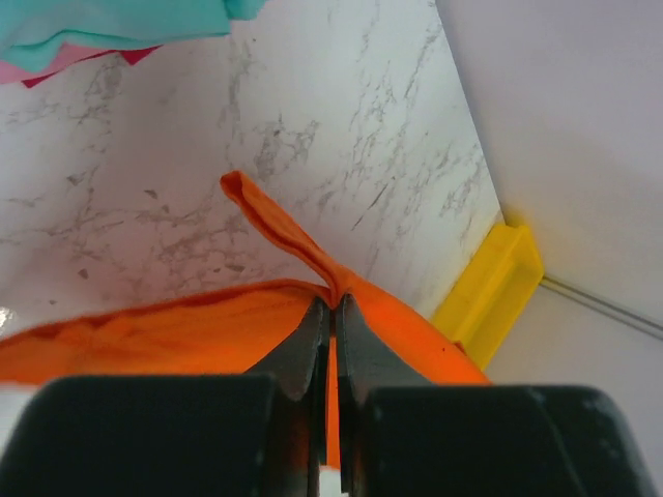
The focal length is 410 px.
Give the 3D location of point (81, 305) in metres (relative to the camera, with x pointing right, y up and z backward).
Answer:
(-0.232, -0.050, -0.364)

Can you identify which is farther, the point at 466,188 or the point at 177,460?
the point at 466,188

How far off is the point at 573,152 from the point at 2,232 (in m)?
0.653

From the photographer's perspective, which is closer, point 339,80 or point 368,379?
point 368,379

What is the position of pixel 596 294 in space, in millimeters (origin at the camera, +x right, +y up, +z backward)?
(564, -96, -876)

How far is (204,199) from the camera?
401mm

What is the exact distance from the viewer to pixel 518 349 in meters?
0.934

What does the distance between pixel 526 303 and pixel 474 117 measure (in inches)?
20.84

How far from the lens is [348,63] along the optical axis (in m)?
0.449

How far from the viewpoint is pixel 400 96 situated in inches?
20.50

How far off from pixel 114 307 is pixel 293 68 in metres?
0.292

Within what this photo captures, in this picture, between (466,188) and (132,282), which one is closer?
(132,282)

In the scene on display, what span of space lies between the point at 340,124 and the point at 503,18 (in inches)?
8.78

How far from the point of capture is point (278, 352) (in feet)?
0.289

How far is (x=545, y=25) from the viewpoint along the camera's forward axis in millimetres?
435

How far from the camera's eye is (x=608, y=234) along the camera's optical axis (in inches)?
26.30

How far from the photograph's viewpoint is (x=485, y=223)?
80.3 cm

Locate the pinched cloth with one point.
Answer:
(311, 259)
